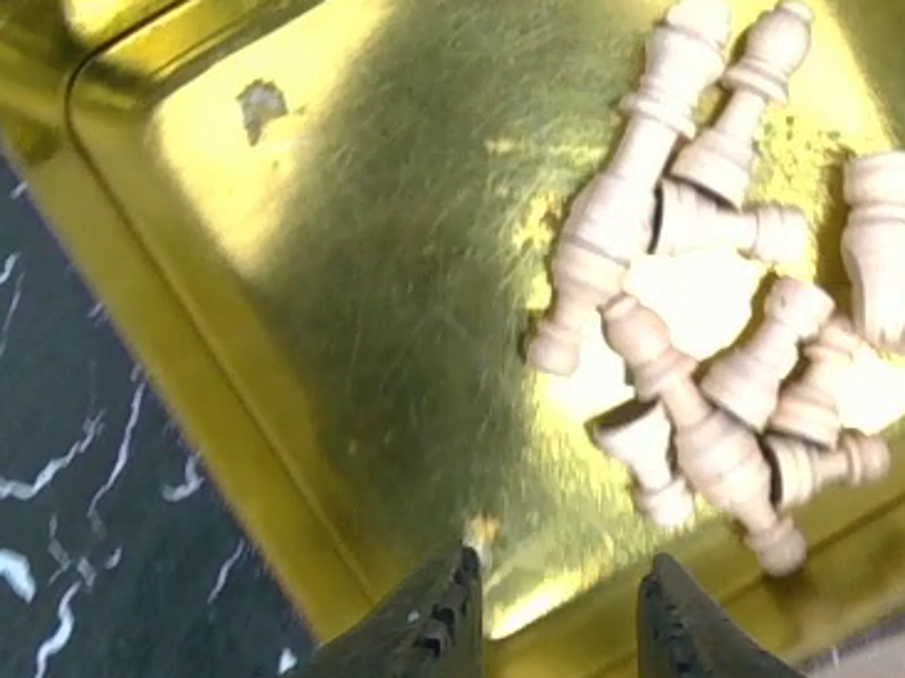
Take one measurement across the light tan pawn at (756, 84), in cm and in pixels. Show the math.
True size ~ 4.3 cm
Endpoints: (704, 189), (798, 1)
Size in the image = sqrt((798 - 704)**2 + (189 - 1)**2) = 210 px
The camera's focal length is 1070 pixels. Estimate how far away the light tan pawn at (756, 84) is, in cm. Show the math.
Distance from the camera = focal length * true size / size in the image = 1070 * 4.3 / 210 = 21.9 cm
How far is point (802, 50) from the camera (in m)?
0.217
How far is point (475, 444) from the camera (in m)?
0.235
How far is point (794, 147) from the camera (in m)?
0.228
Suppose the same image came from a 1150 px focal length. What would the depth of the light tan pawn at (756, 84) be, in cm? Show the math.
Distance from the camera = focal length * true size / size in the image = 1150 * 4.3 / 210 = 23.5 cm
